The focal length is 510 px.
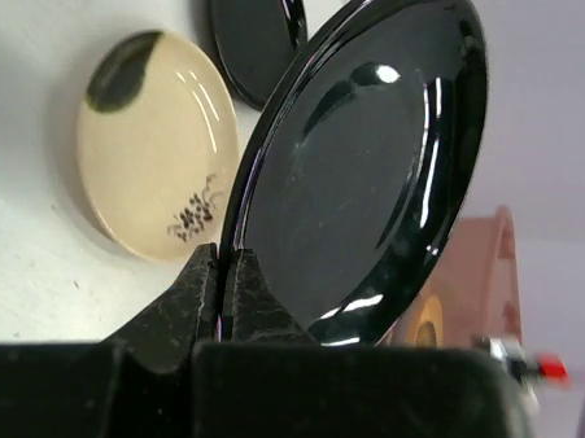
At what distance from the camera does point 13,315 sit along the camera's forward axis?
0.25m

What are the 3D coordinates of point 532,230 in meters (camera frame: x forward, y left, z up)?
(1.012, -0.456, -0.020)

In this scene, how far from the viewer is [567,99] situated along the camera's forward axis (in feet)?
2.33

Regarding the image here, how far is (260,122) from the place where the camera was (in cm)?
13.3

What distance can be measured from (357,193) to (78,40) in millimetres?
194

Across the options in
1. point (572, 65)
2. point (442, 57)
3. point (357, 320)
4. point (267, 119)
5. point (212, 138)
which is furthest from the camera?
point (572, 65)

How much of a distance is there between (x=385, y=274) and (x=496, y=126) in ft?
2.11

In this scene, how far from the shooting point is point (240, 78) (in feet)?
1.33

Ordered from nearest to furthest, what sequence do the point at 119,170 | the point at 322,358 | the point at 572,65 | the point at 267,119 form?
1. the point at 322,358
2. the point at 267,119
3. the point at 119,170
4. the point at 572,65

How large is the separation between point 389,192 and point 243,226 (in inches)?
3.73

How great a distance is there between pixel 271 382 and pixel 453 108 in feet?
0.65

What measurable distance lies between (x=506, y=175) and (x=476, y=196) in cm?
8.7

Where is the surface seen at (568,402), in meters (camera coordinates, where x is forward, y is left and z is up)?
(0.883, -0.452, -0.301)

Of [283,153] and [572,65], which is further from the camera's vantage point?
[572,65]

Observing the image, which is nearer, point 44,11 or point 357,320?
point 357,320

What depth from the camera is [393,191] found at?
0.703ft

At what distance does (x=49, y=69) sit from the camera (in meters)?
0.26

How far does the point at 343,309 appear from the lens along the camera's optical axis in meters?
0.22

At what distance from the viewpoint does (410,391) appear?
0.110 feet

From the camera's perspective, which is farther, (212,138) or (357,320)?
(212,138)

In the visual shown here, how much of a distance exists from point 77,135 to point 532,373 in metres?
0.37

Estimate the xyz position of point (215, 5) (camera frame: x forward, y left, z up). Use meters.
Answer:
(0.370, 0.057, 0.159)

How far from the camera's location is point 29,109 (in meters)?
0.26
